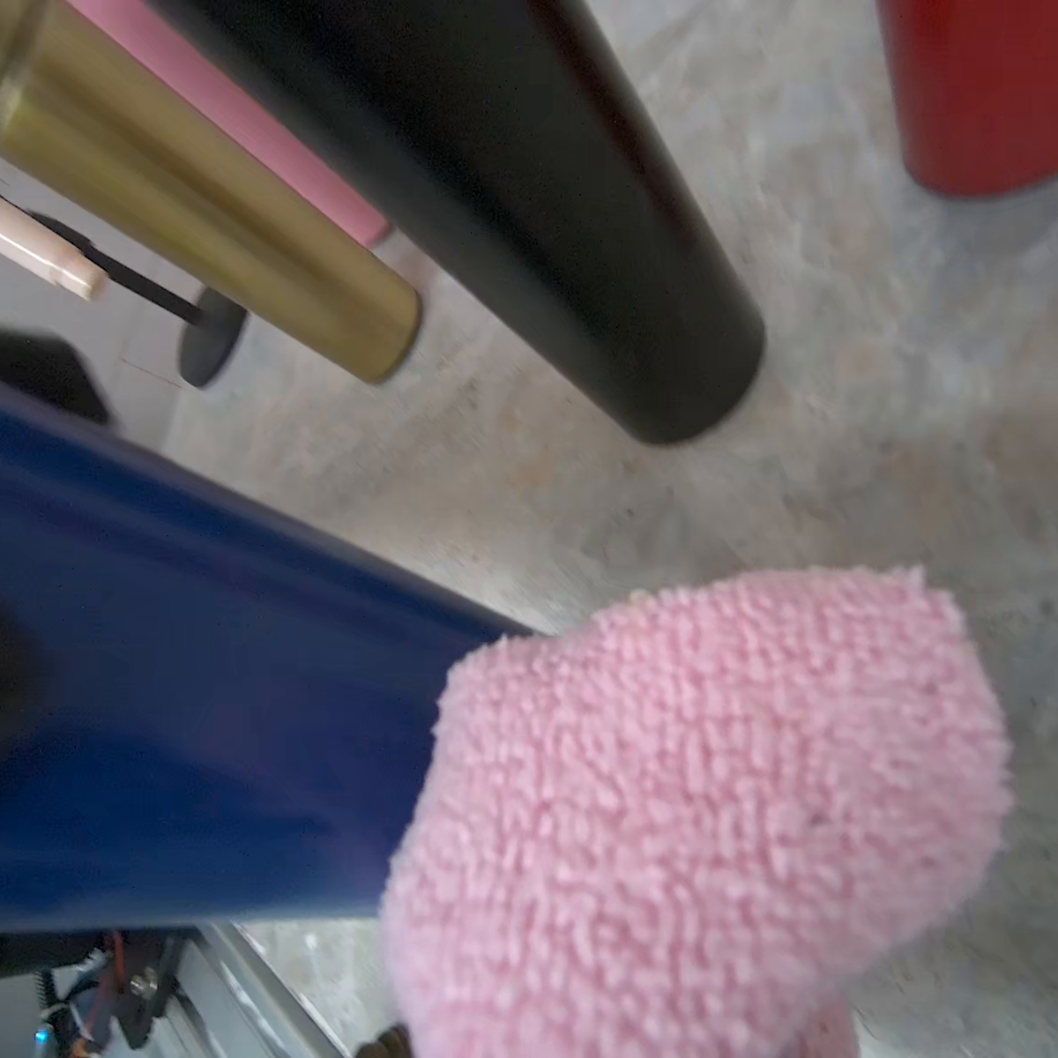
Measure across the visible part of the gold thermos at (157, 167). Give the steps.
Actual span: about 6.4 cm
Edges: (118, 230), (195, 109)
Span in pixels = sqrt((195 - 118)^2 + (230 - 109)^2) = 143 px
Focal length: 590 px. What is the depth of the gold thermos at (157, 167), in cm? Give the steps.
Depth = focal length * actual span / span in pixels = 590 * 6.4 / 143 = 26.4 cm
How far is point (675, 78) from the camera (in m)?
0.294
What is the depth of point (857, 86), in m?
0.231
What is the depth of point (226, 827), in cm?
7.7
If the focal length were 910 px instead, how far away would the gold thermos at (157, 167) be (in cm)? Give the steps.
Depth = focal length * actual span / span in pixels = 910 * 6.4 / 143 = 40.7 cm
